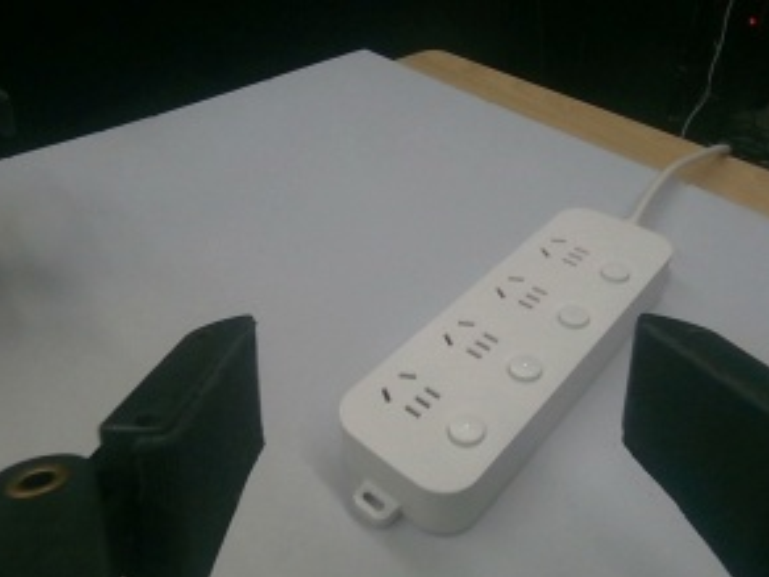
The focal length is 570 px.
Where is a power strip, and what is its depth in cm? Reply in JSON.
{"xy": [449, 414], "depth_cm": 23.1}
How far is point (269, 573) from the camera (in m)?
0.218
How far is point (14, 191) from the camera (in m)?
0.443
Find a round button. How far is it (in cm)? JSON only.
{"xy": [522, 367], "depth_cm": 24.6}
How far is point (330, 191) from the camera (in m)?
0.423
